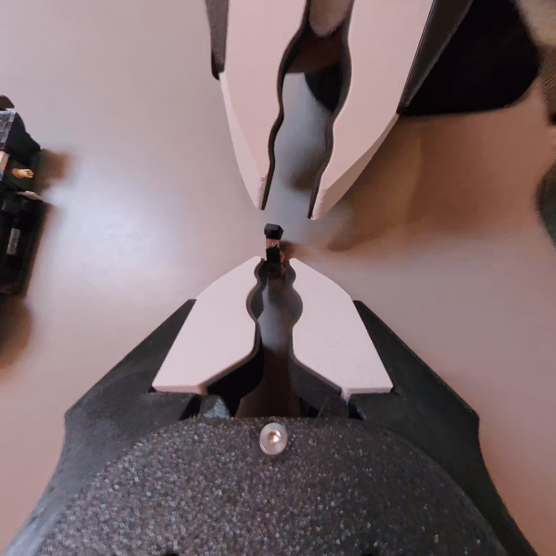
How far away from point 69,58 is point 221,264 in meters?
0.23

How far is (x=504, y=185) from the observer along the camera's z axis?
0.17 meters

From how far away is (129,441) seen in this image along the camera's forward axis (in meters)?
0.05

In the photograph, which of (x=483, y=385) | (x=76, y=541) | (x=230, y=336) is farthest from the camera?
(x=483, y=385)

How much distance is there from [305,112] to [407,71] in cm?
11.2

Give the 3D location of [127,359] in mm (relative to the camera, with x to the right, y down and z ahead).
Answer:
(-44, 24, 69)

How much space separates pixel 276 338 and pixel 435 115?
21.3 cm

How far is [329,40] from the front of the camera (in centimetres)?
12.2

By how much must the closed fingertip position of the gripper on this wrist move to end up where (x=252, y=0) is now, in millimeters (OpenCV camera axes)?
(-8, -88, -62)

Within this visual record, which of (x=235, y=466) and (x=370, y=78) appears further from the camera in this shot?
(x=370, y=78)

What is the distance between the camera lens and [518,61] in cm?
17.4

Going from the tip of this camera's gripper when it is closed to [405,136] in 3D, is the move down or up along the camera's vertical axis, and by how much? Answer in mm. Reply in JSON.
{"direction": "up", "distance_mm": 100}

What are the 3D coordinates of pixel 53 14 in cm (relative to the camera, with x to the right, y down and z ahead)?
(-19.8, -23.3, 20.6)

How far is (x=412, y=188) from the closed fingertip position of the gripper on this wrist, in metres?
0.12

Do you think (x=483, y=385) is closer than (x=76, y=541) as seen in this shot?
No

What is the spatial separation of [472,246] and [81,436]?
8.46 inches

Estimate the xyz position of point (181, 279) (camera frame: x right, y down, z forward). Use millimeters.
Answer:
(-62, 1, 150)

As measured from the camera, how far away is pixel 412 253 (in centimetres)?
15.8

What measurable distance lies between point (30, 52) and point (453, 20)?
12.09 inches

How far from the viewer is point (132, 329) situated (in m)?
0.14

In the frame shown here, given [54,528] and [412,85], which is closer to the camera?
[54,528]

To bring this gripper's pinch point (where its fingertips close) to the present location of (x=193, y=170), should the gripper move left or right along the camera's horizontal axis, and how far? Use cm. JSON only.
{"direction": "left", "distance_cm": 6.1}

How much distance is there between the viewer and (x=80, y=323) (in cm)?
14.1

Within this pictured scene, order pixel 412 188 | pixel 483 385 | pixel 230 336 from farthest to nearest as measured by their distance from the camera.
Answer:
pixel 412 188, pixel 483 385, pixel 230 336

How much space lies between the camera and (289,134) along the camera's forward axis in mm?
179

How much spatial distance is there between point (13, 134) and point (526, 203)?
0.35 m

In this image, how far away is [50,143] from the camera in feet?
0.57
